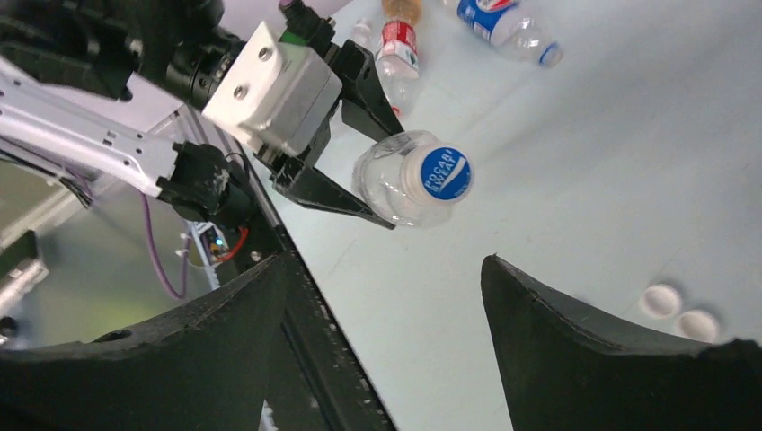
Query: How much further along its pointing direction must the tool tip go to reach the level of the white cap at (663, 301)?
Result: The white cap at (663, 301): 9 cm.
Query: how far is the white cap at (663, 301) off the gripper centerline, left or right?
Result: Roughly 28 cm right.
